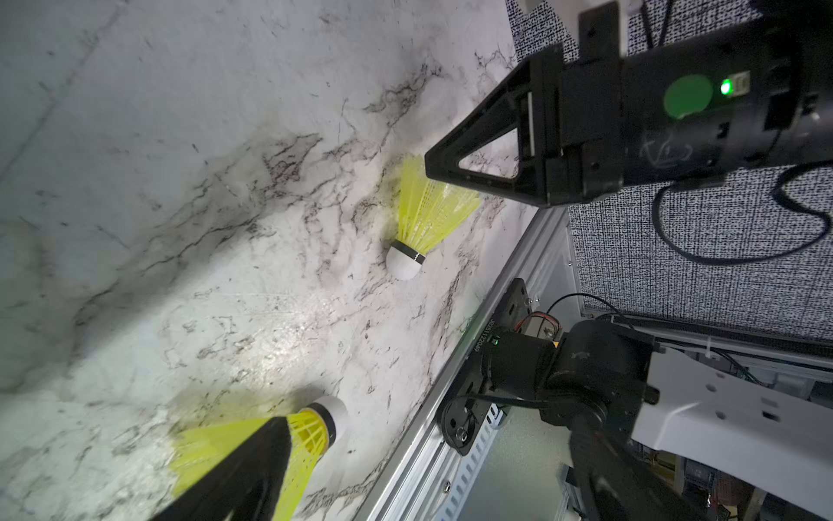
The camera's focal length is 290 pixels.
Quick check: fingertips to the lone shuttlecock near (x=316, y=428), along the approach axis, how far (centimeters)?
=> 3.8
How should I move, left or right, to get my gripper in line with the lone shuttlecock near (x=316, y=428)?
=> left
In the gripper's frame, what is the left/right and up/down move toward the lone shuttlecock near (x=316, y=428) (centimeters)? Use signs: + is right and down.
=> -5.7, 5.3
